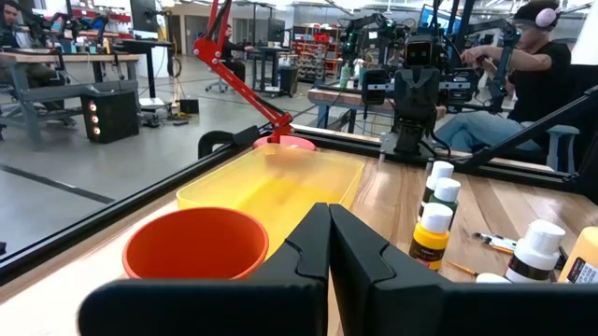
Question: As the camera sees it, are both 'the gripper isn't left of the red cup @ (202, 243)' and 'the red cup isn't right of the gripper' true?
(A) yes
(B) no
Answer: (A) yes

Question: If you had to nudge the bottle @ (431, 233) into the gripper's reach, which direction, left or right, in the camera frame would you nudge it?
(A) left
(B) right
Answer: (A) left

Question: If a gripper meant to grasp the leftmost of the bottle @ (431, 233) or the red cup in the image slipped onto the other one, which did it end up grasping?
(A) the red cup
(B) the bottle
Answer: (B) the bottle

